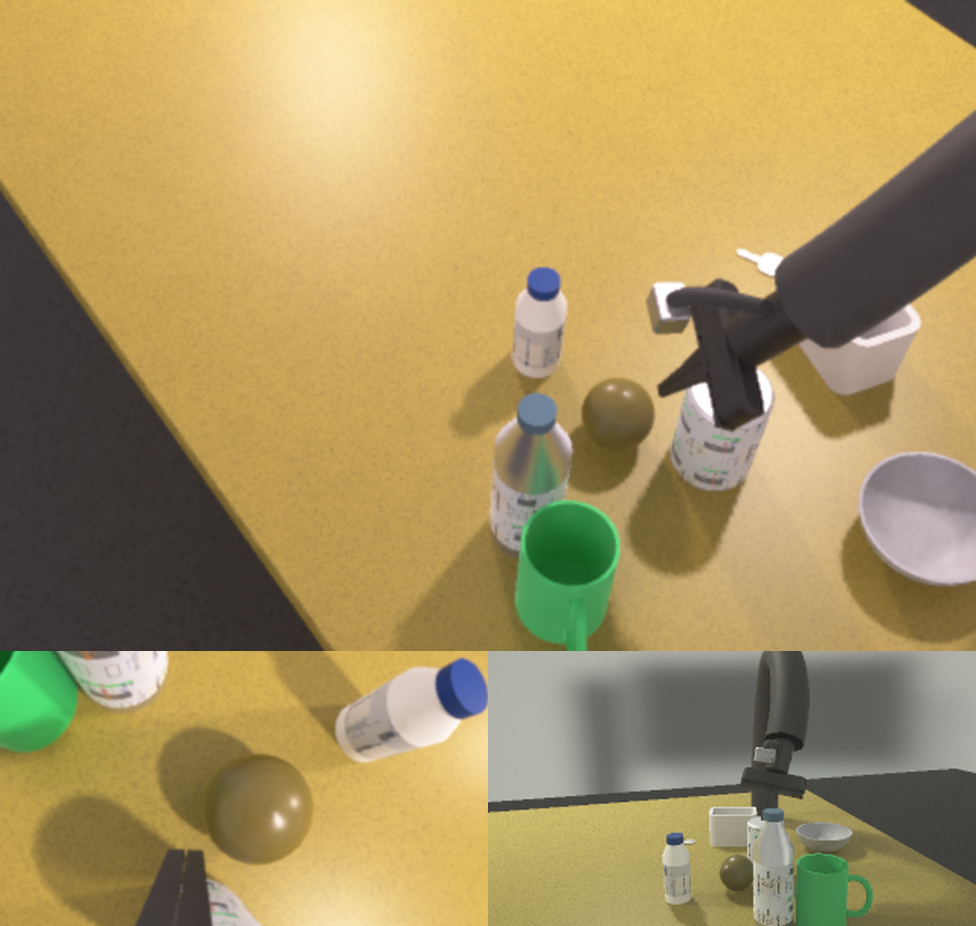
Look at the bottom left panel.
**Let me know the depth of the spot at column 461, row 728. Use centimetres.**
Roughly 29.3 cm

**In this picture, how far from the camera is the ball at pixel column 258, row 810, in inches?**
Roughly 7.0 in

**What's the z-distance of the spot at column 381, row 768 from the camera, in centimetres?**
Roughly 27.0 cm

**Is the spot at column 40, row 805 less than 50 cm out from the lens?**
Yes

